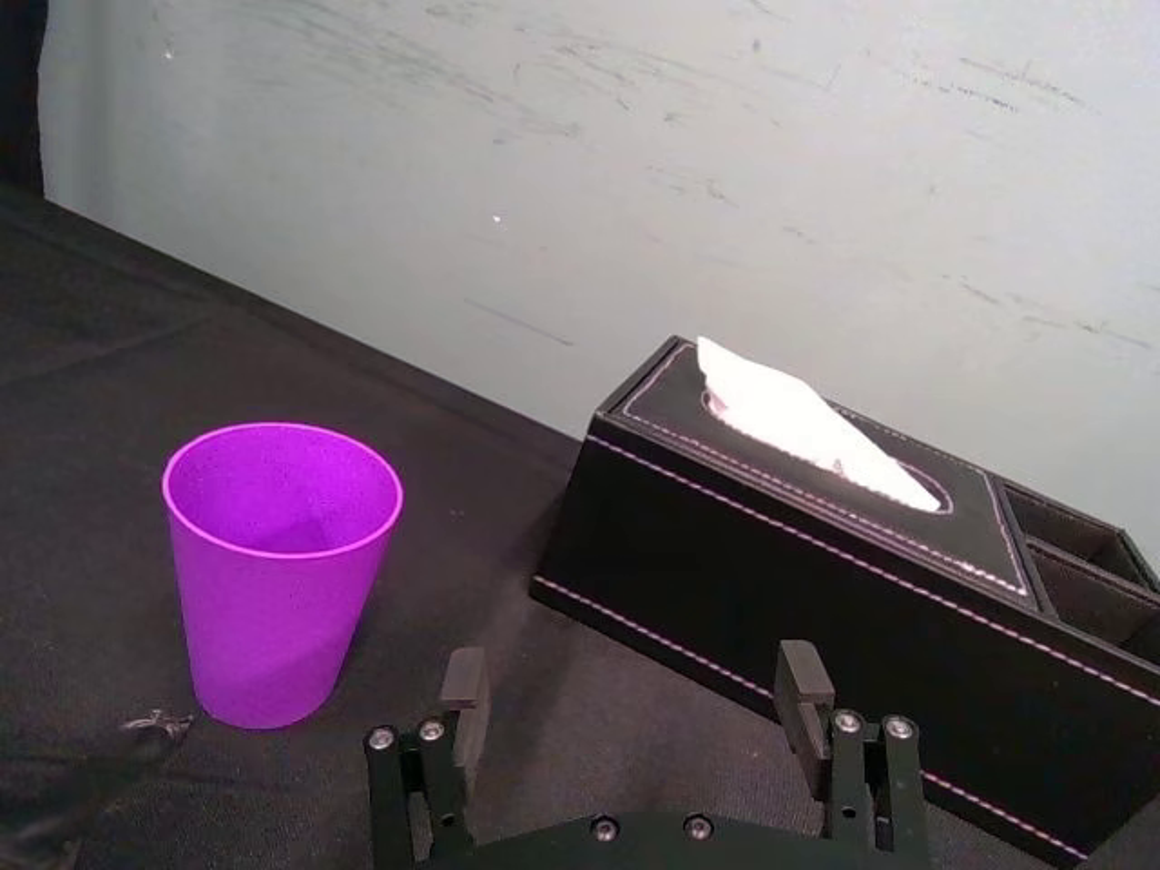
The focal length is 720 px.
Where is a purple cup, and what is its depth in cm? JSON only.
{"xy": [283, 508], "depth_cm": 23.9}
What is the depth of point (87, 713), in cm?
21.2
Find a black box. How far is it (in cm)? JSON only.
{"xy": [992, 617], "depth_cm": 24.4}
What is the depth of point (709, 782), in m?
0.26
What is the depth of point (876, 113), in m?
0.55
